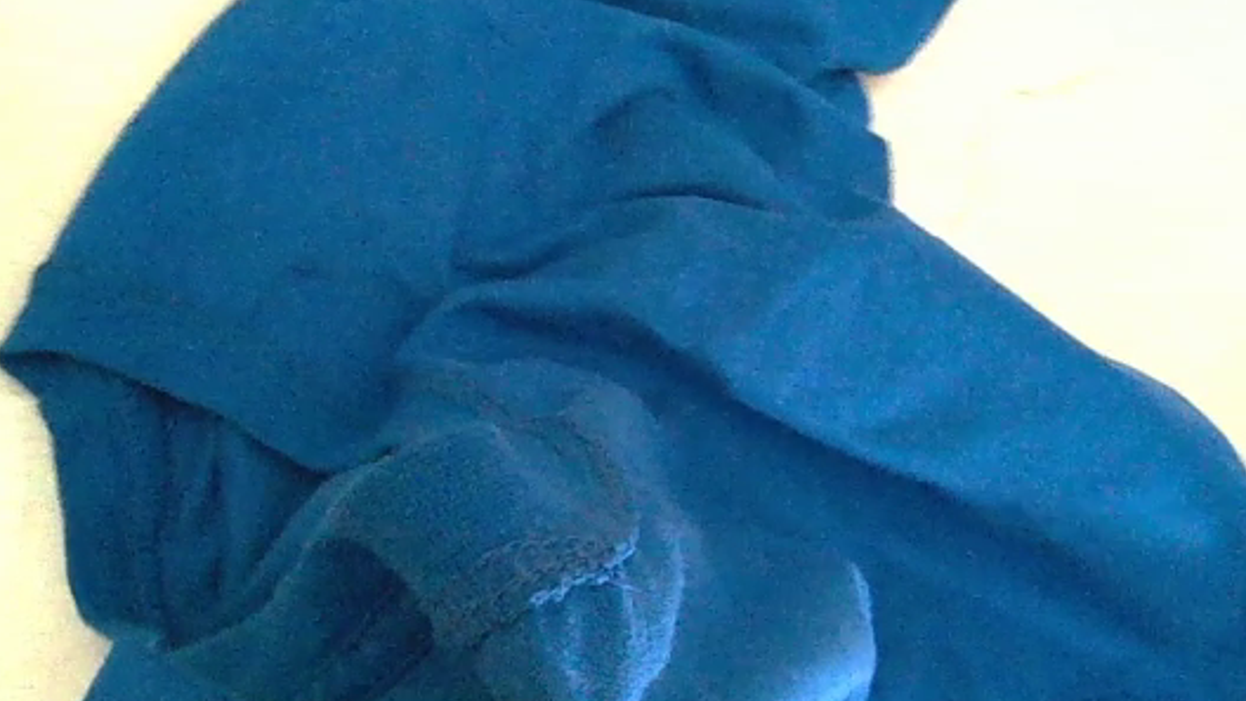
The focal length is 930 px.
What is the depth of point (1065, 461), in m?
0.248
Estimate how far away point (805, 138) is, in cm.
27.5
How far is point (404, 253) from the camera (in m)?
0.235
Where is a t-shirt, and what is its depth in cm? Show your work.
Location: (492, 352)
Opposite edges: (46, 415), (1202, 415)
Size in the image = 1202 − 46 = 1156 px
Actual size ≈ 30.1 cm
Depth = focal length × actual size ÷ size in the image = 930 × 30.1 ÷ 1156 = 24.2 cm
